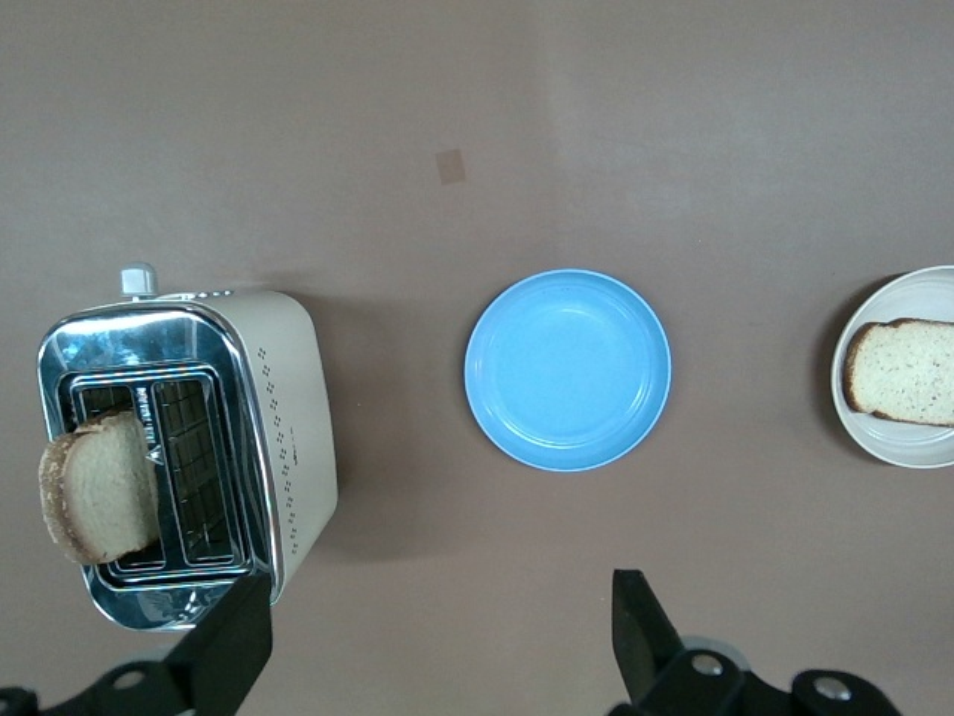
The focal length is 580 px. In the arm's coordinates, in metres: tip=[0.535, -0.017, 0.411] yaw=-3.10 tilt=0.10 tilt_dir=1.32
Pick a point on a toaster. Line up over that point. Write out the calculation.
Toaster: at (216, 369)
Where the gripper would land: (483, 350)
Offset right in the image ~ -0.179 m
Offset up in the image ~ 0.017 m, after correcting for the viewing angle (in raw pixels, the point is below the landing spot)
Image right, in the arm's axes = (cos(yaw), sin(yaw)) = (cos(-3.10), sin(-3.10)) = (-0.999, -0.042)
Image up, in the arm's axes = (-sin(yaw), cos(yaw)) = (0.042, -0.999)
Move = offset right * image right + offset up * image up = -0.179 * (-0.999, -0.042) + 0.017 * (0.042, -0.999) = (0.180, -0.009) m
Target = tip + move = (0.535, -0.017) + (0.180, -0.009) = (0.715, -0.026) m
Length of the move = sqrt(0.180**2 + (-0.009)**2) = 0.180 m
Lined up to begin with (within 0.02 m)? 0.180 >= 0.02, so no
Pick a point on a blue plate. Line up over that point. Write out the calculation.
Blue plate: at (568, 364)
Where the gripper would land: (483, 350)
Offset right in the image ~ 0.083 m
Offset up in the image ~ -0.015 m
Image right, in the arm's axes = (cos(yaw), sin(yaw)) = (cos(-3.10), sin(-3.10)) = (-0.999, -0.042)
Image up, in the arm's axes = (-sin(yaw), cos(yaw)) = (0.042, -0.999)
Move = offset right * image right + offset up * image up = 0.083 * (-0.999, -0.042) + (-0.015) * (0.042, -0.999) = (-0.084, 0.011) m
Target = tip + move = (0.535, -0.017) + (-0.084, 0.011) = (0.451, -0.006) m
Length of the move = sqrt((-0.084)**2 + 0.011**2) = 0.085 m
Lined up to begin with (within 0.02 m)? 0.085 >= 0.02, so no
